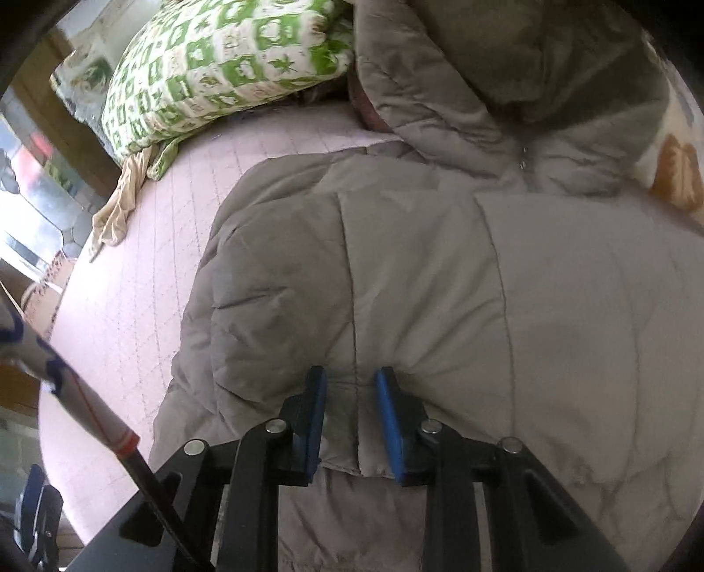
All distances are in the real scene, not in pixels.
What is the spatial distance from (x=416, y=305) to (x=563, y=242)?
0.10 metres

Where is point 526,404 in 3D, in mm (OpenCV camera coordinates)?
(83, 47, 99)

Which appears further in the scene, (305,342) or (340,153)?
(340,153)

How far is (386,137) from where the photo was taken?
0.29 metres

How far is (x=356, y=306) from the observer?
0.12 meters

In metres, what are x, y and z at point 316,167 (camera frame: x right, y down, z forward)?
(-0.021, -0.089, 0.161)

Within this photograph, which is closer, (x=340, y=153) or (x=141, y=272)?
(x=340, y=153)

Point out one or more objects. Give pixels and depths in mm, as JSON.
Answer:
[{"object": "grey coat", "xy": [440, 273], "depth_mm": 121}]

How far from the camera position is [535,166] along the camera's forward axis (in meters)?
0.17

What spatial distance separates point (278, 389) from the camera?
0.369ft

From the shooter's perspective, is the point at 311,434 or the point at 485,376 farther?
the point at 485,376

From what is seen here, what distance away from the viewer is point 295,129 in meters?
0.29

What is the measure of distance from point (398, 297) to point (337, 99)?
354 millimetres

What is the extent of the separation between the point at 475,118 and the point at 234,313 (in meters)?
0.22

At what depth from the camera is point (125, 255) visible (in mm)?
281

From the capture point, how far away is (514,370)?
0.10m

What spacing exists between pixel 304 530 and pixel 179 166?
1.510 ft

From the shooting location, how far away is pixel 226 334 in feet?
0.37
